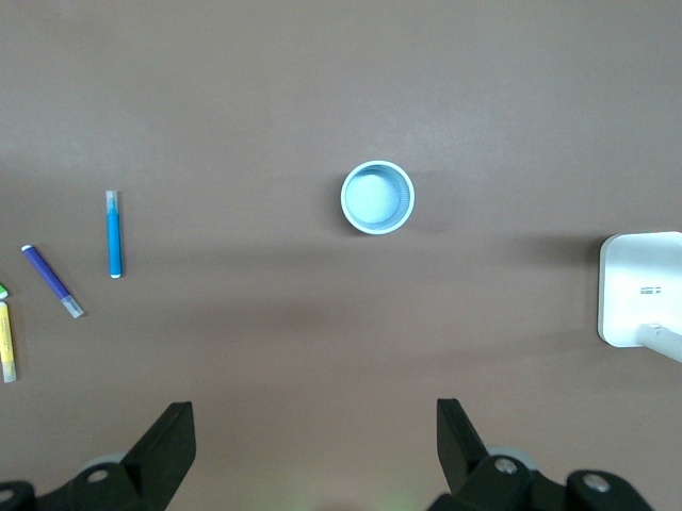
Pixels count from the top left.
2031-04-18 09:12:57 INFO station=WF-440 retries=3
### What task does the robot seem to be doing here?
Perhaps putting markers in a cup

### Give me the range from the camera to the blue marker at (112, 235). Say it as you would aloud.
Twenty-four inches.

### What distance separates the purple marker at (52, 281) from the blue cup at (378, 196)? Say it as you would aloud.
Twenty inches.

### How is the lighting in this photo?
Soft and indoor, with faint shadows

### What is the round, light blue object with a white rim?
A cup, seen from above

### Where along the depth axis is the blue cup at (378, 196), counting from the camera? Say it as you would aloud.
Twenty-three inches.

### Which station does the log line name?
WF-440

